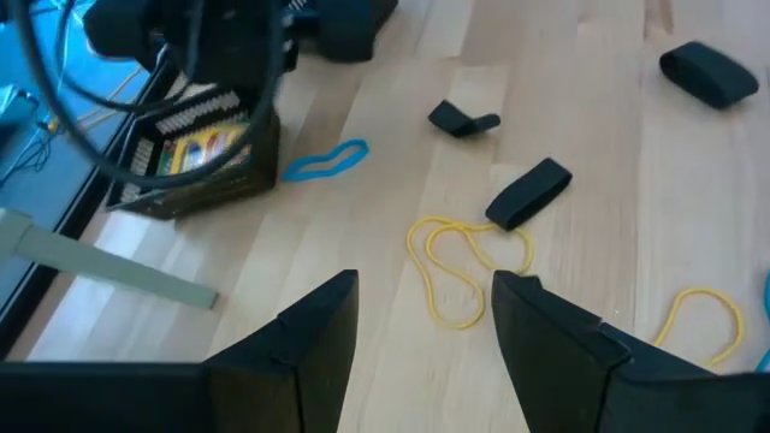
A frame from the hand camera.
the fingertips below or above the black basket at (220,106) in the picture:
below
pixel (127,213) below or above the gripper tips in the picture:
above
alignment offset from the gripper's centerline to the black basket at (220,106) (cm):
left: 17, up: 3
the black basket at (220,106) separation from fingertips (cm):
33
